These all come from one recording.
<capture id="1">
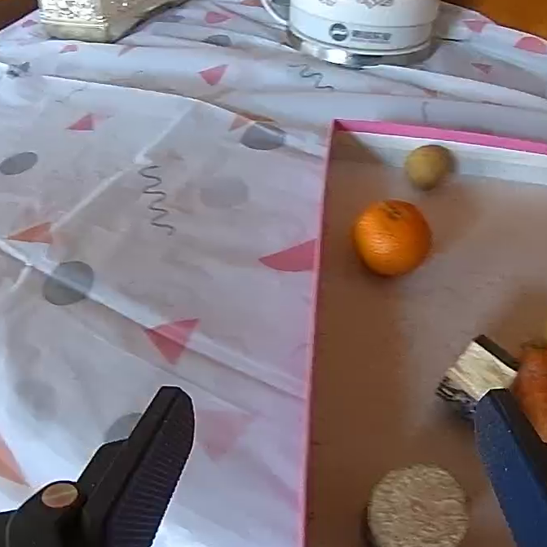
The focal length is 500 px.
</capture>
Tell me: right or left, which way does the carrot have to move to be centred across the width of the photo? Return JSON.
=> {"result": "left"}
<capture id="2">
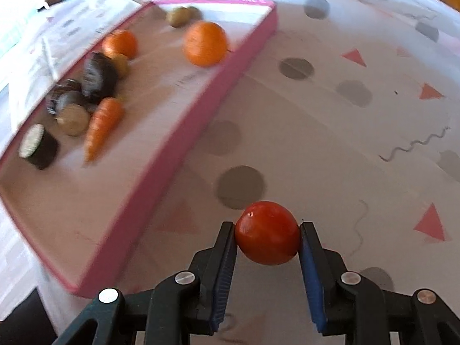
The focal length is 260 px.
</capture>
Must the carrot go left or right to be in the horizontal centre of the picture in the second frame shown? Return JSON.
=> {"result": "right"}
